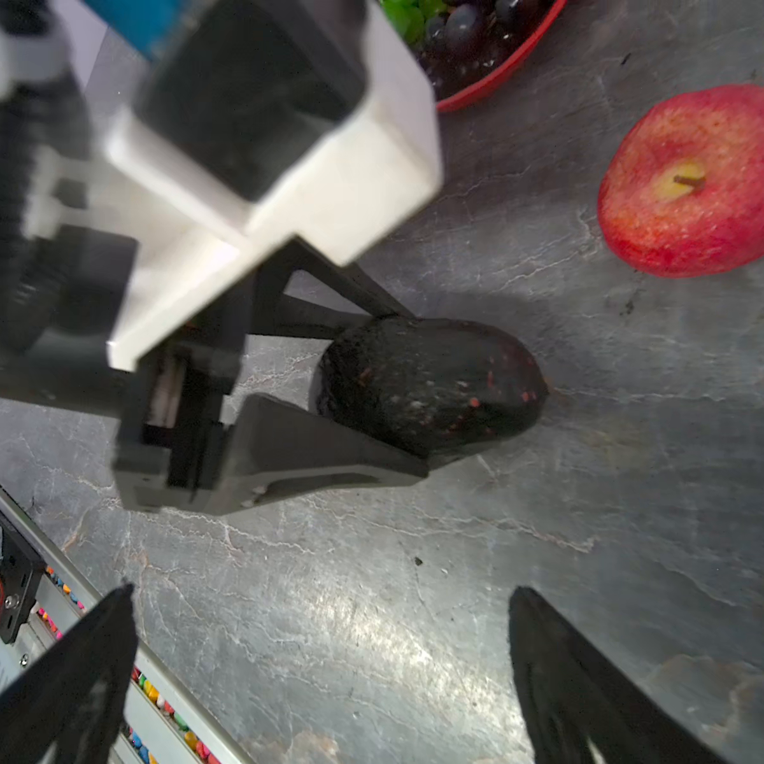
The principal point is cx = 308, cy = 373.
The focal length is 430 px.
from the fingertips to the red apple, what's the x, y, z offset in meters? axes are x right, y down, z forward.
(0.118, -0.103, 0.032)

